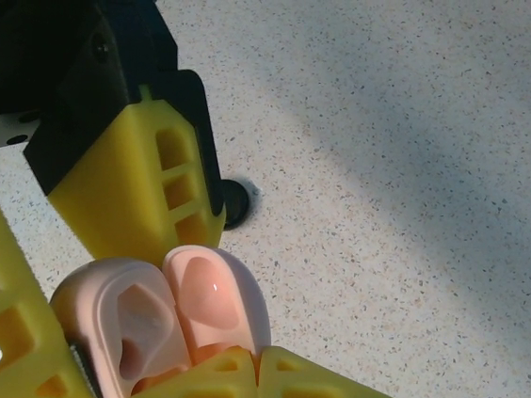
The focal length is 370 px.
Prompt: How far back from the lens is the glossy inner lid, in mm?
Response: 87 mm

